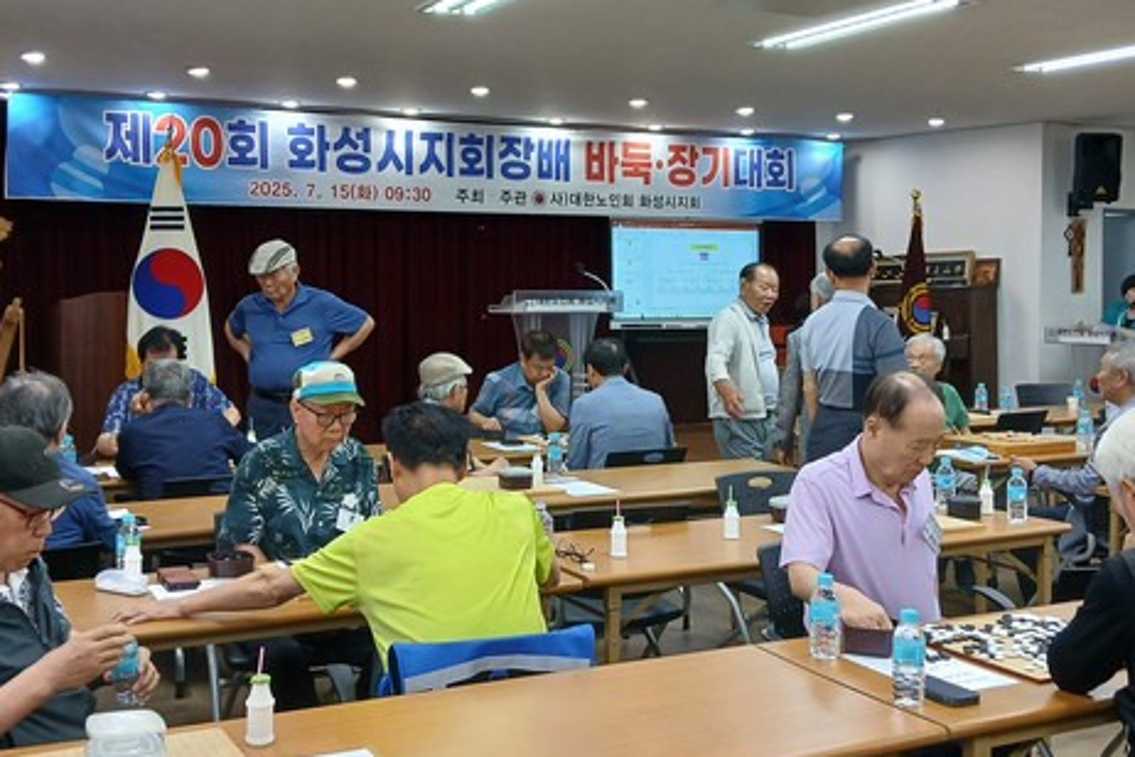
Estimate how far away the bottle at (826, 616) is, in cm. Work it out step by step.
Edges: (818, 573), (830, 660)
True span ~ 18.9 cm
Apparent span = sqrt((830 - 818)**2 + (660 - 573)**2) = 88 px
Focal length ~ 1270 px
Distance from the camera = focal length * true span / apparent span = 1270 * 18.9 / 88 = 272.8 cm
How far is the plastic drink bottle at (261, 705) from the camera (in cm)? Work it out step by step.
Edges: (260, 672), (259, 747)
True span ~ 13.2 cm
Apparent span = sqrt((260 - 259)**2 + (747 - 672)**2) = 75 px
Distance from the camera = focal length * true span / apparent span = 1270 * 13.2 / 75 = 223.5 cm
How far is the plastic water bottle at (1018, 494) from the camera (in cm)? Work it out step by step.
Edges: (1016, 465), (1016, 524)
True span ~ 19.8 cm
Apparent span = 524 - 465 = 59 px
Distance from the camera = focal length * true span / apparent span = 1270 * 19.8 / 59 = 426.2 cm
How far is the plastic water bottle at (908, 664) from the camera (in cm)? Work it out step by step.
Edges: (909, 608), (909, 708)
True span ~ 19.2 cm
Apparent span = 708 - 608 = 100 px
Distance from the camera = focal length * true span / apparent span = 1270 * 19.2 / 100 = 243.8 cm
